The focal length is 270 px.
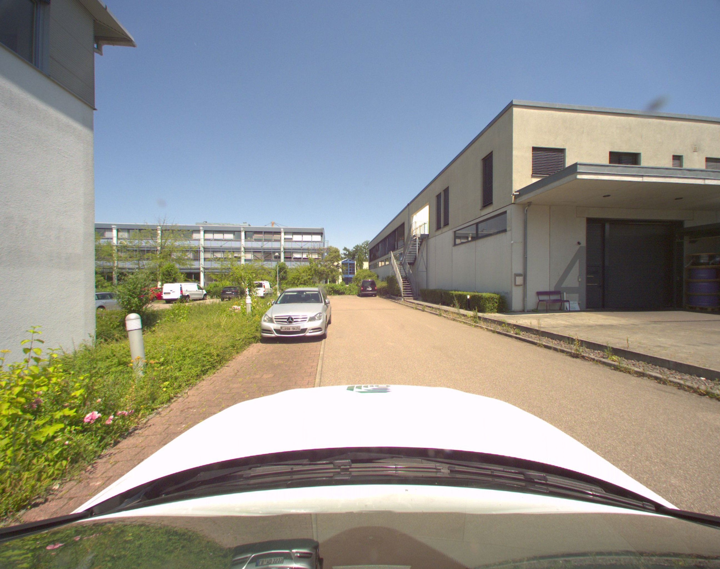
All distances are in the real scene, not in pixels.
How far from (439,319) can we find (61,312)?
1163 cm

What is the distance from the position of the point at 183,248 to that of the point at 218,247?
6.89 m

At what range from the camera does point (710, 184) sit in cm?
949

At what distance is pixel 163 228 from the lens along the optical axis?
36.1 metres

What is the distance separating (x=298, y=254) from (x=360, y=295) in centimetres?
1846

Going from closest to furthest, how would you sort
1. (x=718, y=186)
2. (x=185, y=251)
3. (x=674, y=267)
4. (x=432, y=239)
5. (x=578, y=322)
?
(x=578, y=322) < (x=718, y=186) < (x=674, y=267) < (x=432, y=239) < (x=185, y=251)

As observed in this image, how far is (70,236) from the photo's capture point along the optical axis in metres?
6.75

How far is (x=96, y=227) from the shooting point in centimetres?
745

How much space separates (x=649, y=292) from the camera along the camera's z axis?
13.1 metres

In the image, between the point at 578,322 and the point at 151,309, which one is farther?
the point at 151,309

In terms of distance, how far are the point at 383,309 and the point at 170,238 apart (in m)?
31.4

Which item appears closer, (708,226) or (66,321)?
(66,321)

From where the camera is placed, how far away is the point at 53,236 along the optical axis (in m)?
6.35

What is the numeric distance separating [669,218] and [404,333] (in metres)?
14.6

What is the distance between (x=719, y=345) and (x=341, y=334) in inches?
334

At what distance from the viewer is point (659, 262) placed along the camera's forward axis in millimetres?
13142

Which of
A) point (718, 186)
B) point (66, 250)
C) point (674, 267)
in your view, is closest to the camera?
point (66, 250)

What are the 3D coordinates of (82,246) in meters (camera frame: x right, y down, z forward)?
(-7.38, -0.93, 7.05)

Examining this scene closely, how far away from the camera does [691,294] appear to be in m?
12.4

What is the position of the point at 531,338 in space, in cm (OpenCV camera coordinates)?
(433, 143, 701)

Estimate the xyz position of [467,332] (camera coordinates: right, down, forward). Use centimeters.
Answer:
(326, 154, 856)

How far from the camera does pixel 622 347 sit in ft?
17.9
